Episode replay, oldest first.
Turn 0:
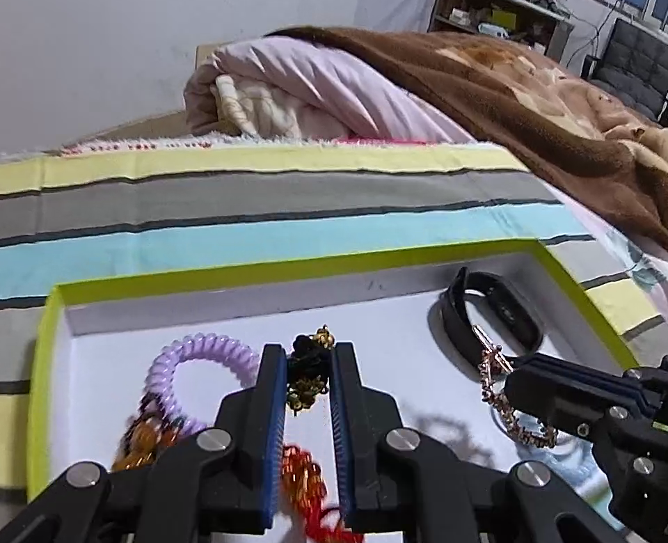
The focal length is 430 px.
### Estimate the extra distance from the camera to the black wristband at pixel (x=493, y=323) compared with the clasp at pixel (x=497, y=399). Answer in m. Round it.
0.08

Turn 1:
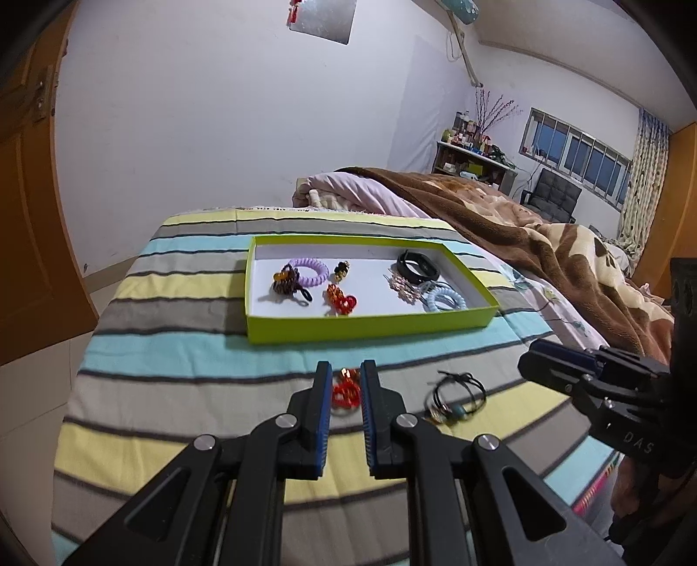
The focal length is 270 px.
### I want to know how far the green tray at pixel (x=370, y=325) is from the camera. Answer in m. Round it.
0.24

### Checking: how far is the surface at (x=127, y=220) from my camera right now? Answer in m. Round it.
0.88

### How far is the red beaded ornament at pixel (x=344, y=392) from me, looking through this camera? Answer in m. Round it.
0.19

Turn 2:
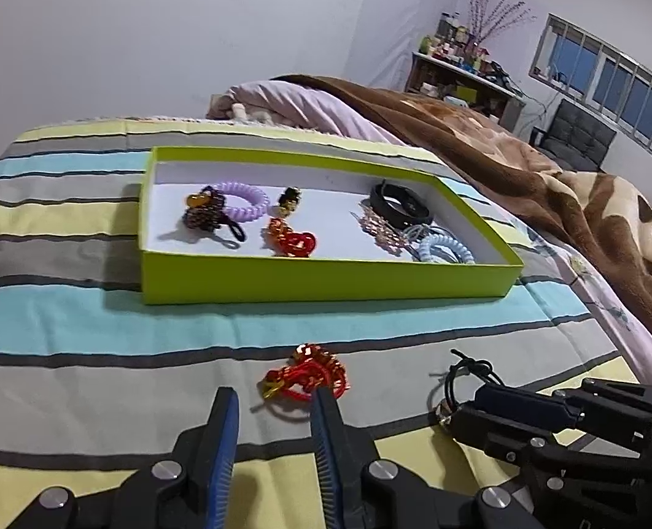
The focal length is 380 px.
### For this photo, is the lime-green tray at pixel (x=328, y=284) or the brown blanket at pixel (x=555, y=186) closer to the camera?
lime-green tray

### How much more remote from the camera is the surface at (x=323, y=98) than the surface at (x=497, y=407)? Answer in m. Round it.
0.52

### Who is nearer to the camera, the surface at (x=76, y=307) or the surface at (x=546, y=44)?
surface at (x=76, y=307)

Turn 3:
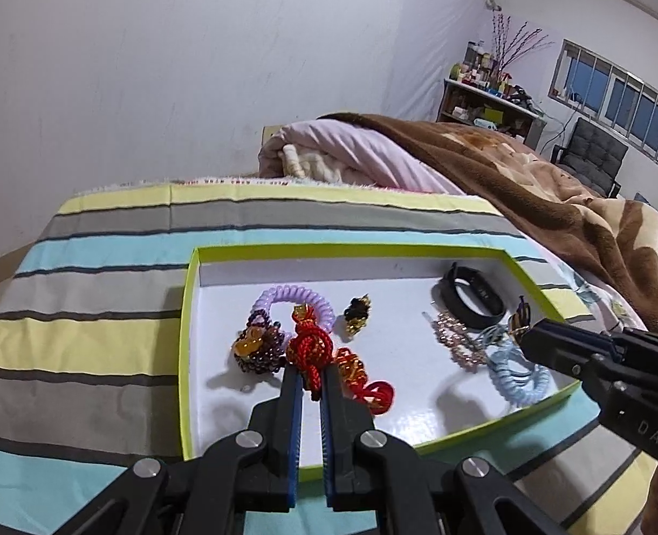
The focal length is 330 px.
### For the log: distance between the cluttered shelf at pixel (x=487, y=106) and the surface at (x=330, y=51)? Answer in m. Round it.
1.43

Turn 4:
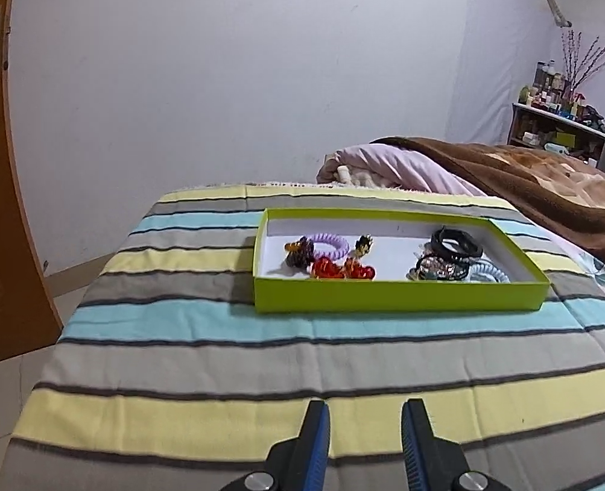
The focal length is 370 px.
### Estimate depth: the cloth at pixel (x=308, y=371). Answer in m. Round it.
0.25

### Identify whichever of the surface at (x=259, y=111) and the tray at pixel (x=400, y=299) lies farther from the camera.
surface at (x=259, y=111)

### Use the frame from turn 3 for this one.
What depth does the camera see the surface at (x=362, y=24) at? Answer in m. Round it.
1.31

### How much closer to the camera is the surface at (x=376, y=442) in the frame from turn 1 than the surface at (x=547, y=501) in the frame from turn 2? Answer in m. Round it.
0.03

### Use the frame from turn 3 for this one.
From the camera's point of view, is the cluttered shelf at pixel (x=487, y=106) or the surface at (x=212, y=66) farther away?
cluttered shelf at pixel (x=487, y=106)

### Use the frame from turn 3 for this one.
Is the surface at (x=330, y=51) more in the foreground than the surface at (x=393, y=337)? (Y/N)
N

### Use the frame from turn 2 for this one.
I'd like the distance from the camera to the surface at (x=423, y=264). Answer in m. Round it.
0.23

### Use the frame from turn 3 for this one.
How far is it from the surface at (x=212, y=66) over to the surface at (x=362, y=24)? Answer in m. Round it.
0.81

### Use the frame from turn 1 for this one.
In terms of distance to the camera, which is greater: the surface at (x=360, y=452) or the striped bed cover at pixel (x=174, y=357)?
striped bed cover at pixel (x=174, y=357)

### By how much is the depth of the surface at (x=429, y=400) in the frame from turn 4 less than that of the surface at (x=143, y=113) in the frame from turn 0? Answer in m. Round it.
0.94

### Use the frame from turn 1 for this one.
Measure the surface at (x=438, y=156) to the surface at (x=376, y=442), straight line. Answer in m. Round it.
2.68

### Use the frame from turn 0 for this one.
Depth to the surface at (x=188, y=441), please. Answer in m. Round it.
0.08

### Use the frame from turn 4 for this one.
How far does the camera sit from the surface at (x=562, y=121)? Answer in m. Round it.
1.95

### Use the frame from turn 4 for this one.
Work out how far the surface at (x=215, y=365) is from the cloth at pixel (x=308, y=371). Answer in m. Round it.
0.07

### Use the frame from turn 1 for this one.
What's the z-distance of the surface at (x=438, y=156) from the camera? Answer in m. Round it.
2.18

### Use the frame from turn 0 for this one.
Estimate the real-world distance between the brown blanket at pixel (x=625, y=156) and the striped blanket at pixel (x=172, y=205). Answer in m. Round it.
0.72

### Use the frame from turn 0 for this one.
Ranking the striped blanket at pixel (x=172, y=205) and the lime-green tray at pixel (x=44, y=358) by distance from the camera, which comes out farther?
striped blanket

